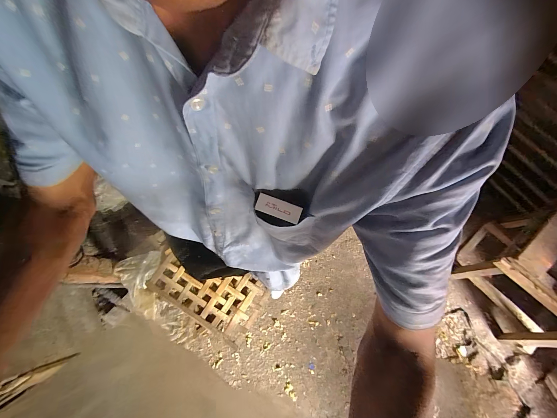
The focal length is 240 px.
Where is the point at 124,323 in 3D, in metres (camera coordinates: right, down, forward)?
(-0.351, 0.262, 0.554)

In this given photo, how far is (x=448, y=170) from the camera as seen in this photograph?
0.180 m

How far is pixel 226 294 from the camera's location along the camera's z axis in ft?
3.803

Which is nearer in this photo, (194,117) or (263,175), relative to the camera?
(194,117)

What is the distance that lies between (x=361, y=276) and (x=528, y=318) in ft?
2.674

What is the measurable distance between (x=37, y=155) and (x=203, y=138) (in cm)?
20.1

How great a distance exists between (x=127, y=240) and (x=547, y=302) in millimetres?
2115

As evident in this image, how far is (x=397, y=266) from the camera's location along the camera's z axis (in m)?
0.219

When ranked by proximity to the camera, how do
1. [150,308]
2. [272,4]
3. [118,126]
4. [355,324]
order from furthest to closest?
[355,324] → [150,308] → [118,126] → [272,4]

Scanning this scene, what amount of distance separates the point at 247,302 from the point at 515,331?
1412 mm

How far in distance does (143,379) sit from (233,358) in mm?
977

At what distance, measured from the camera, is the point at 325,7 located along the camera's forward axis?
13.7 cm

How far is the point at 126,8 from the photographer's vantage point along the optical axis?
139mm

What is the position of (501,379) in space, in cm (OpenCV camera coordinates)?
(117.6, 90.1, 128.3)

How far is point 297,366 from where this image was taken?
134.7 centimetres

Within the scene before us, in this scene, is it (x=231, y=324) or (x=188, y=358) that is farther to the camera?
(x=231, y=324)

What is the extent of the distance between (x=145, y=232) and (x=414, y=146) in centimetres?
133.1

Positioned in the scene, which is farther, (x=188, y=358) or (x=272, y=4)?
(x=188, y=358)

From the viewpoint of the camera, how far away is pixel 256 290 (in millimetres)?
1176

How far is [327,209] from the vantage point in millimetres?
249

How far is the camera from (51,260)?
12.44 inches

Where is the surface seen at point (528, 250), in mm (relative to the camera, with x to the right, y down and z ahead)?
(984, 165, 959)

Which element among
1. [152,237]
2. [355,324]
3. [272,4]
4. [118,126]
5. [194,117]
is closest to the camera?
[272,4]
